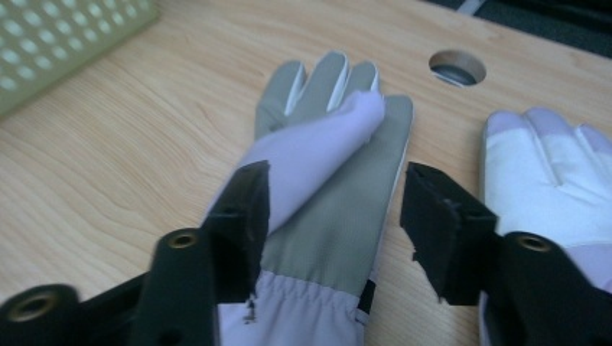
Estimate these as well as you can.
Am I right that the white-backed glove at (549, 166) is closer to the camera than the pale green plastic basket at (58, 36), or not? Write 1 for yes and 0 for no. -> 1
